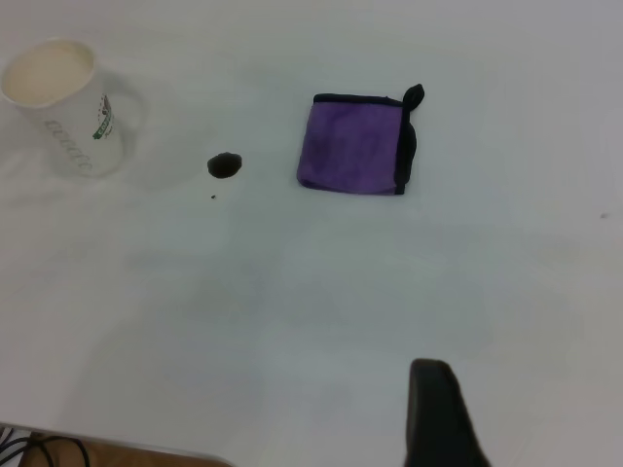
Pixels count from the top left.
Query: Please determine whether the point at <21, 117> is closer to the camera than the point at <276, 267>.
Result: no
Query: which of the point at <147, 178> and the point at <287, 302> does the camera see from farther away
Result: point at <147, 178>
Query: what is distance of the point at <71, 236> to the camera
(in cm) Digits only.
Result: 57.6
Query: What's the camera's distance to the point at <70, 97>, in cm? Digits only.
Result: 50.9
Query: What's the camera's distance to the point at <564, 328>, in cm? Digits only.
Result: 48.9
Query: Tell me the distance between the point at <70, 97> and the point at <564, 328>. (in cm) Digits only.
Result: 45.6
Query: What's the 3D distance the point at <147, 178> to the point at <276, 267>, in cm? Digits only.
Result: 17.5
